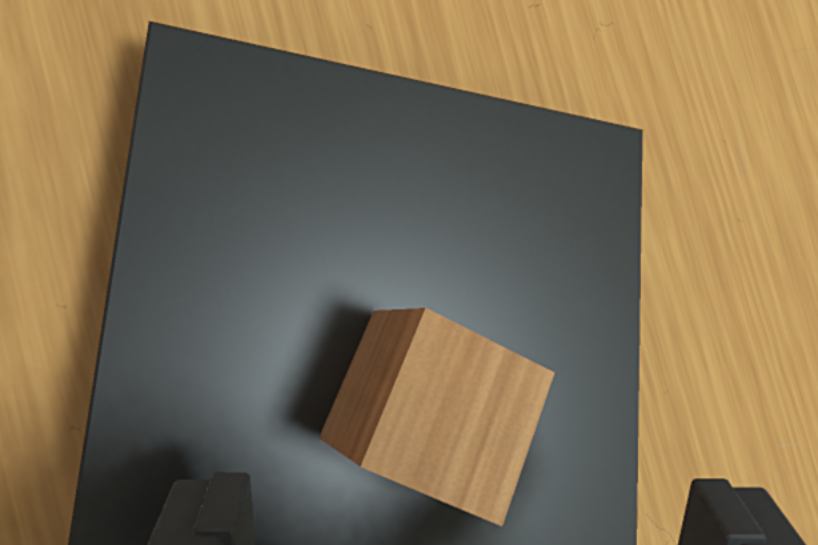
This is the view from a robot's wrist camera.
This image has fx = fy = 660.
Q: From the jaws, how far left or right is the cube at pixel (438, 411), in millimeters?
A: left 6 millimeters
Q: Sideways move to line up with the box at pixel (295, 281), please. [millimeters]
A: left 40 millimeters
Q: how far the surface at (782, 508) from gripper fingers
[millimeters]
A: 168 millimeters
